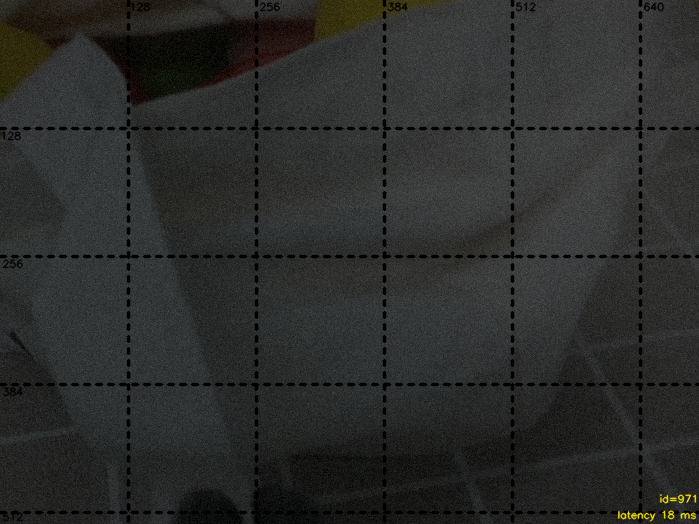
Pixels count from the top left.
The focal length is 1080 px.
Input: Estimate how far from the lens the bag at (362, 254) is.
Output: 0.236 metres.
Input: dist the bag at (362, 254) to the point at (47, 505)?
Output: 0.117 metres.
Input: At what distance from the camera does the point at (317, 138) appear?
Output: 0.226 metres.
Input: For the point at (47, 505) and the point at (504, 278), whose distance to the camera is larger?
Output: The point at (47, 505).
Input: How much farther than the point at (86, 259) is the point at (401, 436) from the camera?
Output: 0.069 metres.
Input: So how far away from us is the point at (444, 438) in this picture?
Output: 0.254 metres.
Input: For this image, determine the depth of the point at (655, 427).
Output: 0.303 metres.
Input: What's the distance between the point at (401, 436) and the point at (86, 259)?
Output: 0.098 metres.
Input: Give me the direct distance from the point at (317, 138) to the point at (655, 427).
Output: 0.137 metres.
